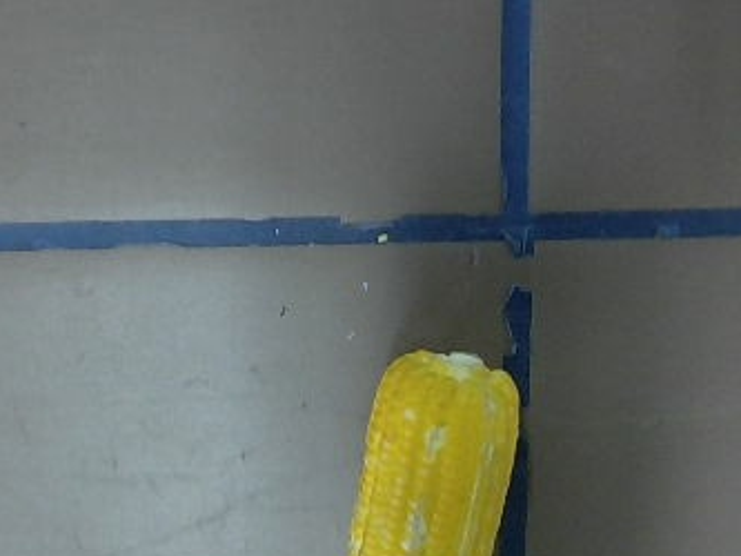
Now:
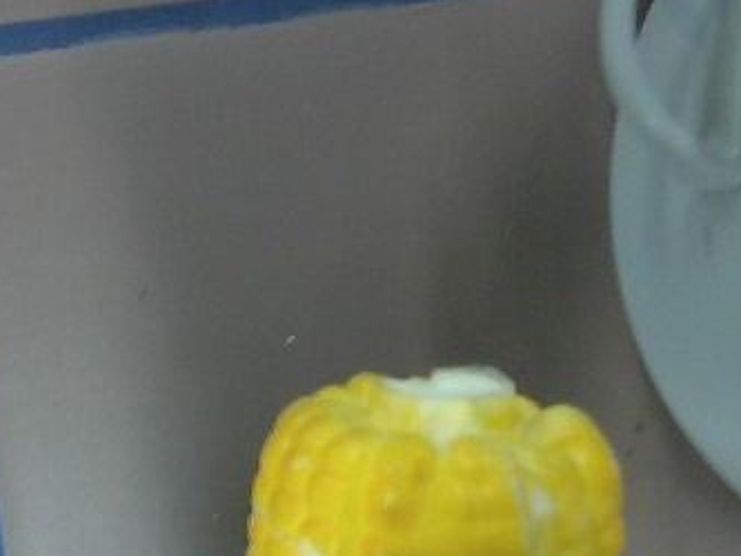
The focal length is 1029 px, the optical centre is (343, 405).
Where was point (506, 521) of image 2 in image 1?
moved
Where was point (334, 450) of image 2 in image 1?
moved
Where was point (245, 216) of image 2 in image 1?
out of view
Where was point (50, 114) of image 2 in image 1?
out of view
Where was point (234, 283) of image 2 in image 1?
out of view
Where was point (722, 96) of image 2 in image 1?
out of view
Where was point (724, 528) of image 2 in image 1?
out of view
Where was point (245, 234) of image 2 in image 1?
out of view
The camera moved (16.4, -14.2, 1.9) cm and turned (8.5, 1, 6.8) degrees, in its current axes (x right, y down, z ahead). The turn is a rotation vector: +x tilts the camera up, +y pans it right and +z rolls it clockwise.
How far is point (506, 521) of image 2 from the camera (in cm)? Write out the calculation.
Same point in image 1: it moved, so can't triangulate
Depth: about 12.4 cm
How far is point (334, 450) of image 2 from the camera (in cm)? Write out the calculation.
Same point in image 1: it moved, so can't triangulate
Depth: about 13.2 cm
